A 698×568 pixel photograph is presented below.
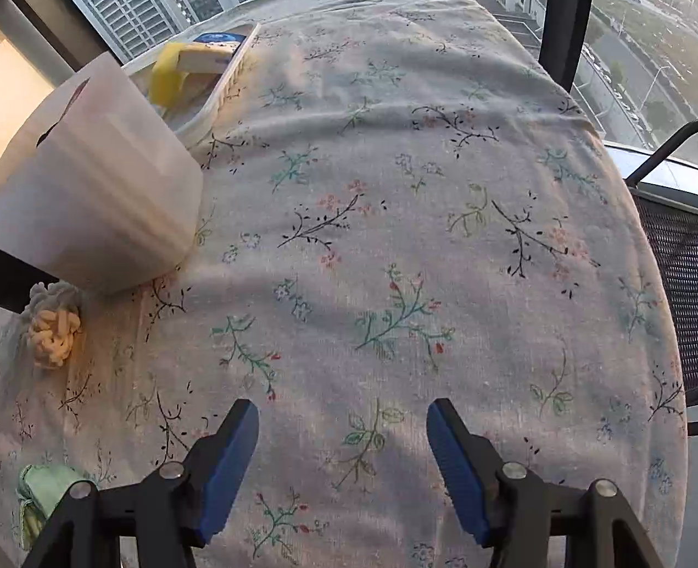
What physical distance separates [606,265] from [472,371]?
3.74 inches

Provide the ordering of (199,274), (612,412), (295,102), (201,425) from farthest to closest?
(295,102) > (199,274) > (201,425) > (612,412)

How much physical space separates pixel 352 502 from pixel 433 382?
6.3 cm

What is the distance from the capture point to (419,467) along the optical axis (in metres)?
0.12

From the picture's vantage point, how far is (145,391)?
161mm

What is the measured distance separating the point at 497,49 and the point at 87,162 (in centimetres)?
30.5

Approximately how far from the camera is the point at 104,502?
0.06 metres

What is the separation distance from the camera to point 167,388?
15.9 centimetres

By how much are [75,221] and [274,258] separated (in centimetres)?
10.7

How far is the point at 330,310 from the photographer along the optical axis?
0.16 m

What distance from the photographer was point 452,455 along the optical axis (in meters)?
0.09

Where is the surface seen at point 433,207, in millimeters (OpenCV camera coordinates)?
(44, -41, 169)

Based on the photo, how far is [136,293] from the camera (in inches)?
7.46

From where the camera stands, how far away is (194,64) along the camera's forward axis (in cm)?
23.4

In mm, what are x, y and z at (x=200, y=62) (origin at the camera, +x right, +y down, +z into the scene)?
(-131, -204, 235)

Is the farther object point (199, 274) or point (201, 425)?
point (199, 274)

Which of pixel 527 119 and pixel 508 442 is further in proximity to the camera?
pixel 527 119
